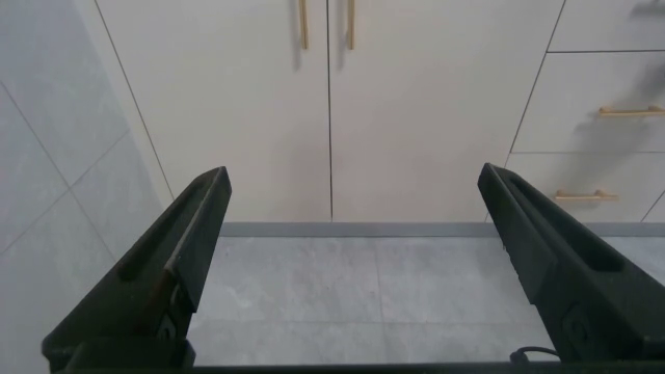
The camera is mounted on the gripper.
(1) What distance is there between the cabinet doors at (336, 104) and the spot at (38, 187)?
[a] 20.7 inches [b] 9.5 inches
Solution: [a] 20.7 inches
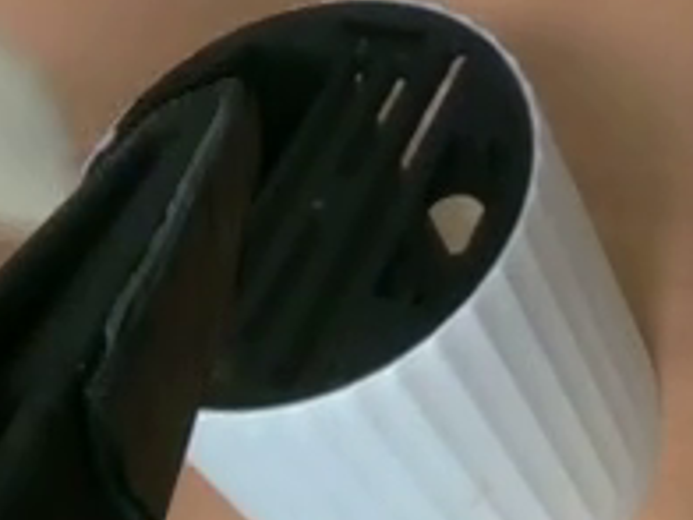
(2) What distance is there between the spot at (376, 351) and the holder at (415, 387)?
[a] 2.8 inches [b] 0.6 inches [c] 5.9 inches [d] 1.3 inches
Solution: [b] 0.6 inches
